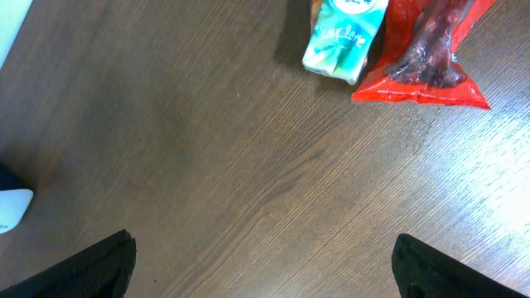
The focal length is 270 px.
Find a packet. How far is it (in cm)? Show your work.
Pixel: (346, 21)
Edges: (311, 23), (371, 42)
Span in pixels = √((371 - 311)² + (42 - 23)²) = 63 px
True span ≈ 5.6 cm
Distance from the camera = focal length × true span / span in pixels = 270 × 5.6 / 63 = 24.0 cm
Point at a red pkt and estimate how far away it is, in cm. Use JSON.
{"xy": [416, 74], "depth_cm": 22.1}
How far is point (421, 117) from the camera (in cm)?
27.3
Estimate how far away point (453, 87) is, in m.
0.22
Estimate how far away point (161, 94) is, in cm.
33.5
